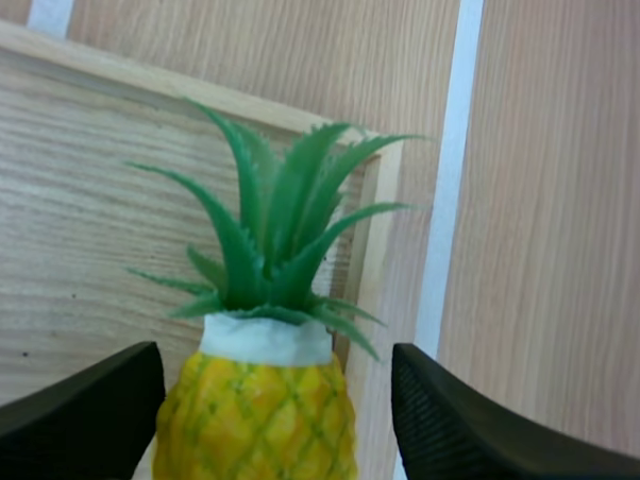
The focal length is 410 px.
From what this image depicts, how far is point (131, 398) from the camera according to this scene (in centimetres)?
9.8

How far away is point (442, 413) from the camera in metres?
0.08

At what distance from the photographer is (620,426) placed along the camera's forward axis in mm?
202

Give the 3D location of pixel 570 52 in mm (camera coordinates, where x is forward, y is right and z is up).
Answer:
(207, 127, 95)

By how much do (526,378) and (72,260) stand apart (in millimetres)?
195

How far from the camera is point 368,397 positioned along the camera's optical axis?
169mm

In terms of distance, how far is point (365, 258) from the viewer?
0.15 m

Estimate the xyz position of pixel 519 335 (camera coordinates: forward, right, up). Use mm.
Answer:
(190, 93, -44)

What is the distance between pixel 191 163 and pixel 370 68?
0.09 meters

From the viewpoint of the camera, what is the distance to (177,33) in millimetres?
158

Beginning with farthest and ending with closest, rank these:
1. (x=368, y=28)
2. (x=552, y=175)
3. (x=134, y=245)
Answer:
(x=552, y=175) > (x=368, y=28) > (x=134, y=245)

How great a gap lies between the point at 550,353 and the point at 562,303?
2.5cm

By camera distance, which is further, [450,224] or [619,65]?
[619,65]

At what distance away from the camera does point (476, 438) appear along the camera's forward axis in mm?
64

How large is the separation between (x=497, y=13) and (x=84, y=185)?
0.20 m

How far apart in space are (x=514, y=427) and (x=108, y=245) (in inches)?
5.09

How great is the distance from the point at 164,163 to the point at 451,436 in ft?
0.41

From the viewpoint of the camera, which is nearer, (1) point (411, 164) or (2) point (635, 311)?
(1) point (411, 164)

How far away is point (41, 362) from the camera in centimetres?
13.2

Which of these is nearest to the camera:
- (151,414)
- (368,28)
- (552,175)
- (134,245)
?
(151,414)

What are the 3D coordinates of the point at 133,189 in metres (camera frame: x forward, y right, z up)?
(0.142, -0.064, 0.017)

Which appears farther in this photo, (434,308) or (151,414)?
(434,308)

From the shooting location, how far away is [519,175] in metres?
0.20
